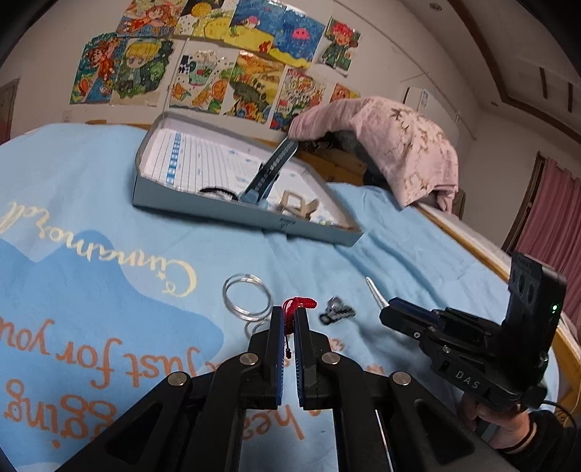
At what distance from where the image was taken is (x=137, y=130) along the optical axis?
0.28 m

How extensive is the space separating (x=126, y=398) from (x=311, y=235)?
289mm

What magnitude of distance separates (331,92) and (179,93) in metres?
0.84

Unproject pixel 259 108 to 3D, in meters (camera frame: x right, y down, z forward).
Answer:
(-0.158, -0.664, 1.060)

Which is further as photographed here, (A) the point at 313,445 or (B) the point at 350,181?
(B) the point at 350,181

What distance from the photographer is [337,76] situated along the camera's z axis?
1.11m

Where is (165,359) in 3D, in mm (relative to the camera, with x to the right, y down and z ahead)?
(-74, 70, 106)

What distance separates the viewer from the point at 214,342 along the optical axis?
14.1 centimetres

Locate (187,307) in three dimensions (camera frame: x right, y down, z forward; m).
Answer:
(-0.076, 0.051, 0.152)

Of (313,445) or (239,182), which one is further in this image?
(239,182)

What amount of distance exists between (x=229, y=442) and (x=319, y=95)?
141.6 cm

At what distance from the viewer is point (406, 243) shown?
0.41m

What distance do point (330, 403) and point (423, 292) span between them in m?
0.29

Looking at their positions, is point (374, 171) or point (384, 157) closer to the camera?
point (384, 157)

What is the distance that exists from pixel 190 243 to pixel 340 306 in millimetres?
162

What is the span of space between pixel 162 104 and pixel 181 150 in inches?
32.95

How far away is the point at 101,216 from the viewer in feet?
0.52

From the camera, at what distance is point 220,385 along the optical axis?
56 mm

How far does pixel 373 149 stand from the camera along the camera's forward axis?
67.2cm

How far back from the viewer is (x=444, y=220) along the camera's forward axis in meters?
0.60

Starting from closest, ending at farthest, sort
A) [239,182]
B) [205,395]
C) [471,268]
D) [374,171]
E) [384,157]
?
[205,395]
[239,182]
[471,268]
[384,157]
[374,171]

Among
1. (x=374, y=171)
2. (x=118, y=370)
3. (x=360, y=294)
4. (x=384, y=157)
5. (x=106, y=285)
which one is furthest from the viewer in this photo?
(x=374, y=171)

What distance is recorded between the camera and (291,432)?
97 millimetres
